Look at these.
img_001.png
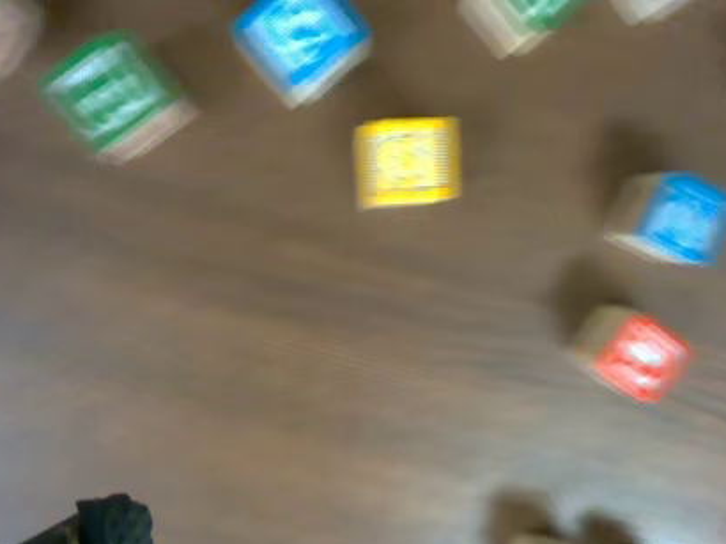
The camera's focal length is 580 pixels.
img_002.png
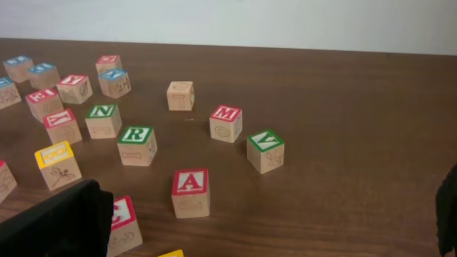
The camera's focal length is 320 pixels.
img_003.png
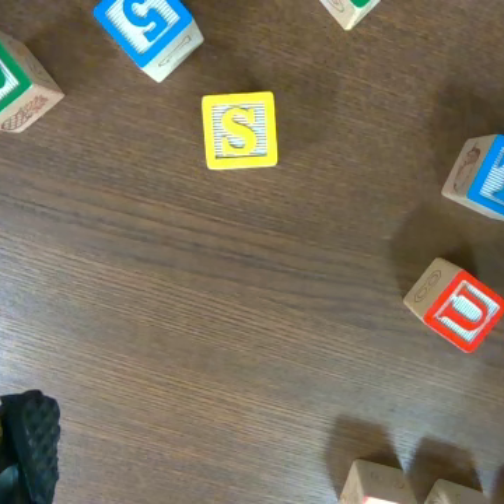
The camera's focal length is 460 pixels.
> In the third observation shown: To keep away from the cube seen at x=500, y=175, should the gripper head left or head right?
left
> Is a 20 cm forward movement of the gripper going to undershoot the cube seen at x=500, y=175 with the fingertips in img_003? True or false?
false
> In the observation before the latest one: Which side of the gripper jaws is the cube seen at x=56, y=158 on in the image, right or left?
left
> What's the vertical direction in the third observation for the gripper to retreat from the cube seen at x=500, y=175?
down
